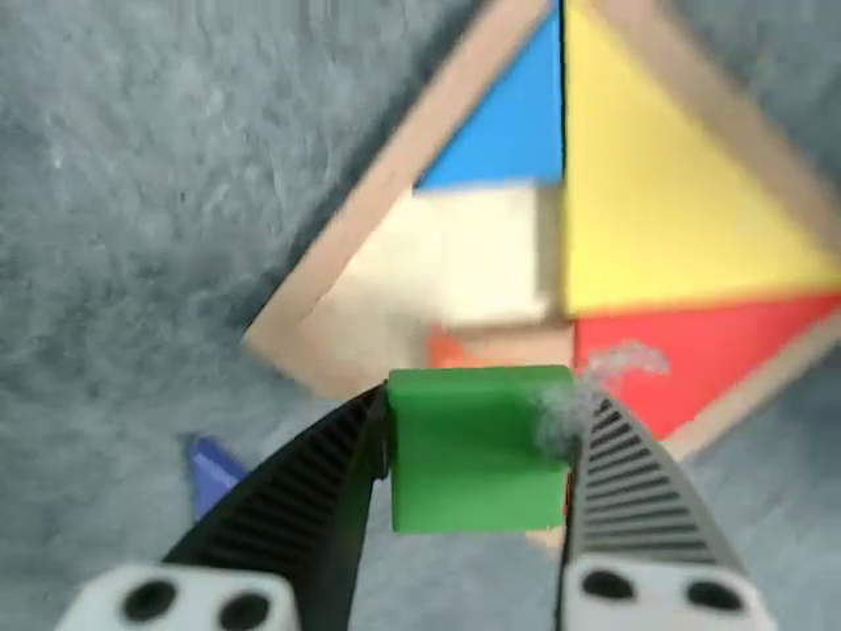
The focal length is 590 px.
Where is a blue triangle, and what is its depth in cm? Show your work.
Pixel: (509, 141)
Endpoints: (486, 95), (561, 153)
Size in the image = sqrt((561 - 486)**2 + (153 - 95)**2) = 95 px
Real size ~ 2.1 cm
Distance from the camera = focal length * real size / size in the image = 590 * 2.1 / 95 = 13.0 cm
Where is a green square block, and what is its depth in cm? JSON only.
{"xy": [471, 469], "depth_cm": 12.5}
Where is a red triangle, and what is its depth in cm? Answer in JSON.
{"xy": [714, 347], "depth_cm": 15.4}
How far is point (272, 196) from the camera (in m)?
0.149
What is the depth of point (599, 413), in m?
0.112
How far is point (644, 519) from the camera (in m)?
0.086
